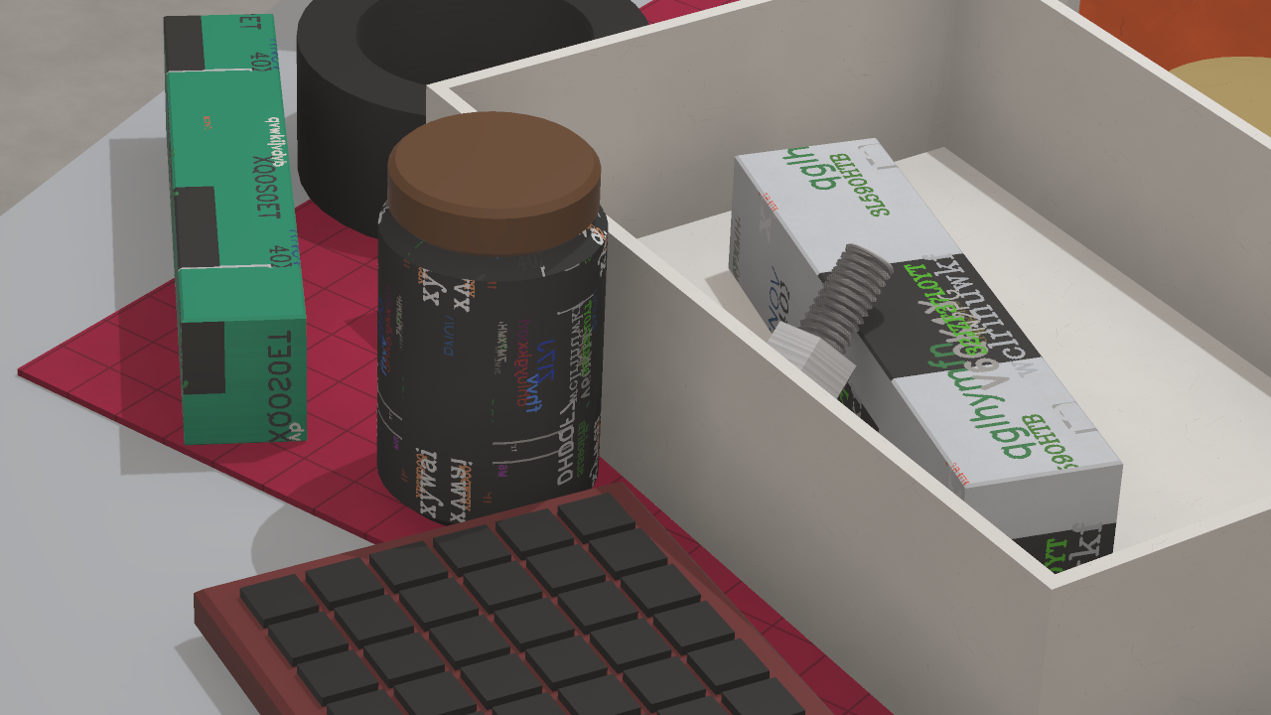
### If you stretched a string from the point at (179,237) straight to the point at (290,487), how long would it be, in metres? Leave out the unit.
0.086

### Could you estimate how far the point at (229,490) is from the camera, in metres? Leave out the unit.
1.186

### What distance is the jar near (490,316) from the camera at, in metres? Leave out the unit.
1.124

